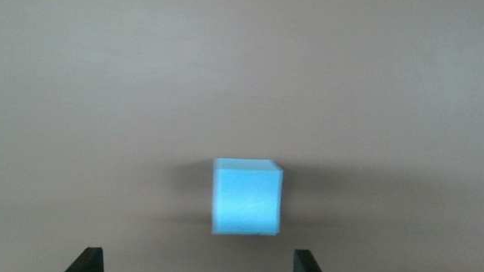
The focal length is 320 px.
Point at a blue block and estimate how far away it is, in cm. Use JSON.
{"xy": [246, 196], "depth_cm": 28.5}
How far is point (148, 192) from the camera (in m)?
0.36
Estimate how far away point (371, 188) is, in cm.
35.8
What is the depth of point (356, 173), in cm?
35.6
